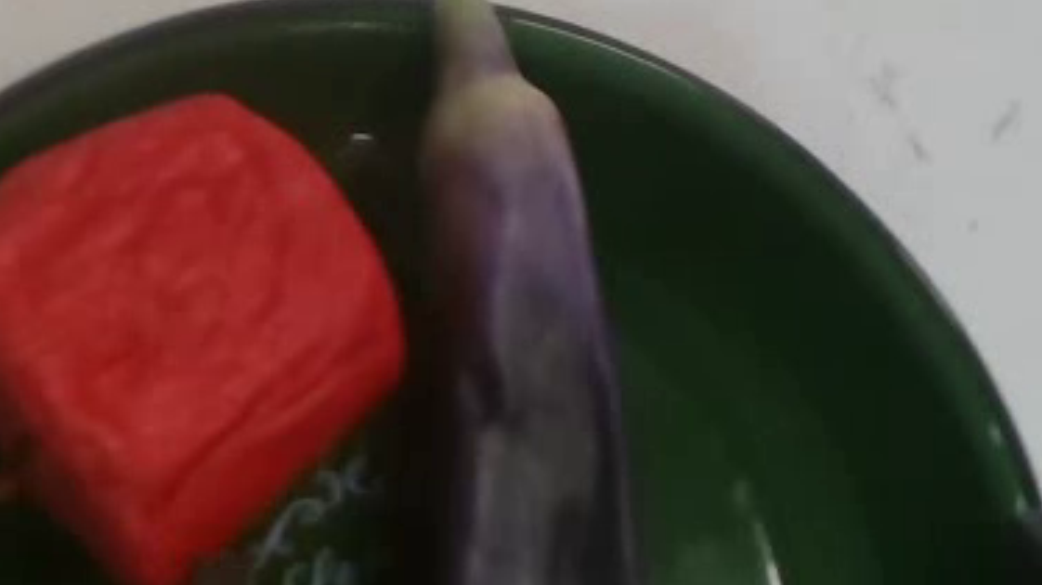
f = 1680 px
Q: If the image were mistakenly rotated 180 degrees, which side of centre would the red block at (162, 321) land on, right or left?
A: Right
Q: To reach the red block at (162, 321) from the image centre, should the gripper move towards or away from the image's right edge?
A: Away from
